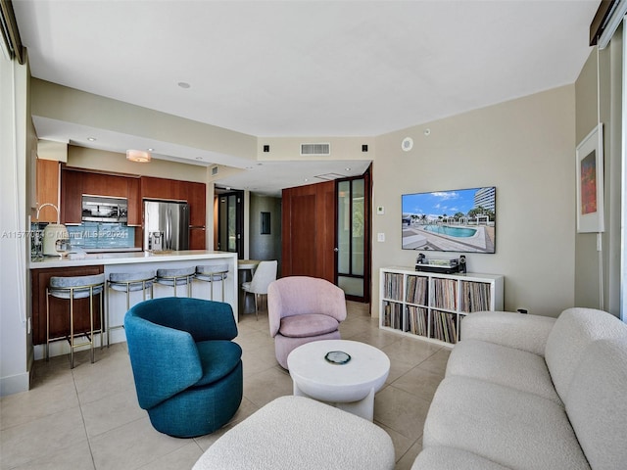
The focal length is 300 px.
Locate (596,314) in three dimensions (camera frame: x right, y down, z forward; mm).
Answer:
(1493, 422, 1597)

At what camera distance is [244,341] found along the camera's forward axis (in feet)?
11.6

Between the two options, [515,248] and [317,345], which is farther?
[515,248]

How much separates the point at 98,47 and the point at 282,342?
282 cm

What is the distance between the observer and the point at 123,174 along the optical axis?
568cm

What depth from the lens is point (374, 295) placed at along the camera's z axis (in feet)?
14.8

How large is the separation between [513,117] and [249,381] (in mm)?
3702

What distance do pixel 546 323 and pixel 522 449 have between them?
1.33 m

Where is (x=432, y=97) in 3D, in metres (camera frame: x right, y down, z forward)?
(1.26, -1.46, 3.20)

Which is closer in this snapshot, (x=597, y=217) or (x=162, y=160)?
(x=597, y=217)

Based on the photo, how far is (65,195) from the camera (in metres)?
5.15

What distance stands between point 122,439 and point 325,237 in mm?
4580

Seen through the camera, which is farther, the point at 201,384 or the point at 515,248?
the point at 515,248

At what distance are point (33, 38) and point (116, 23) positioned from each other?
2.47 ft

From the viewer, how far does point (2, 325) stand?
2330 millimetres

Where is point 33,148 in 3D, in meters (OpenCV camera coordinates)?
(-2.75, -0.85, 2.97)

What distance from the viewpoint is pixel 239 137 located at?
4.36 meters

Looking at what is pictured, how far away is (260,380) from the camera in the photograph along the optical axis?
257 centimetres

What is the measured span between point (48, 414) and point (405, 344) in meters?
3.18

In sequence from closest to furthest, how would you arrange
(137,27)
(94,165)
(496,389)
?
(496,389) < (137,27) < (94,165)

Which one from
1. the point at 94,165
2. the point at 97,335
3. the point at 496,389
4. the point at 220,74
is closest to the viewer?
the point at 496,389

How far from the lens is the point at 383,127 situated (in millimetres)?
4105

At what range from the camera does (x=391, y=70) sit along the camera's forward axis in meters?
2.65
